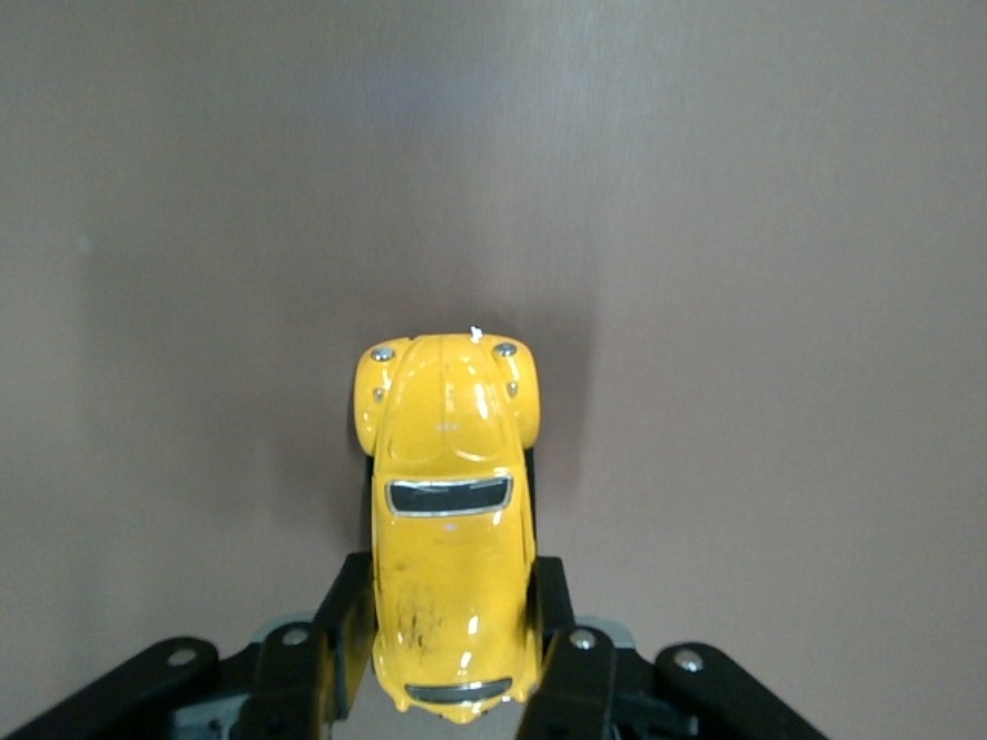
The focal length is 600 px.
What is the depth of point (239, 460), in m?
0.167
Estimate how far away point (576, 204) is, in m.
0.171
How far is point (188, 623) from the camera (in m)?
0.169
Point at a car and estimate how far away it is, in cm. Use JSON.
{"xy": [448, 407], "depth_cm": 14.3}
